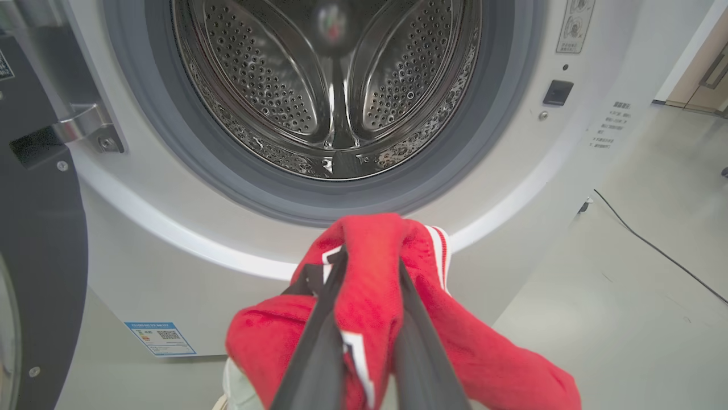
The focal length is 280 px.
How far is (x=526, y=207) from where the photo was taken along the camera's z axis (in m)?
0.284

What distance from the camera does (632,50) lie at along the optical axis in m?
0.193

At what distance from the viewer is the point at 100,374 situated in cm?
39.0

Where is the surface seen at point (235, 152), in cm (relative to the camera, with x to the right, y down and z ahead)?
(-12.4, -4.6, 26.5)

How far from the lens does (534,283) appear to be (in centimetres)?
62.6

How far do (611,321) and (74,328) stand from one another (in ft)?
2.778

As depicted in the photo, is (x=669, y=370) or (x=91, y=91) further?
(x=669, y=370)

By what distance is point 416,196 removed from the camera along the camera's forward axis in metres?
0.276

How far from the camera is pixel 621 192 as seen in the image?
1014mm

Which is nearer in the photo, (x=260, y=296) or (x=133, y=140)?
(x=133, y=140)

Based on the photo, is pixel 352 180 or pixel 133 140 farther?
pixel 352 180

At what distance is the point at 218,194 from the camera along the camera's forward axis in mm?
255

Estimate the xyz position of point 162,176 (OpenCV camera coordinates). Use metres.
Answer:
(-0.175, -0.021, 0.235)

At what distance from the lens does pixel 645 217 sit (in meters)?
0.903

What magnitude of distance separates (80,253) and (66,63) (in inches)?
5.10

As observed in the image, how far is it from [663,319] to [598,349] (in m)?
0.232

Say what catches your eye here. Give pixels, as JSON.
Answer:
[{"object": "steel drum", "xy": [335, 85]}, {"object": "black cable", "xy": [654, 245]}, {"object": "red fabric", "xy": [489, 364]}]

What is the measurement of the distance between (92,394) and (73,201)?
385 millimetres
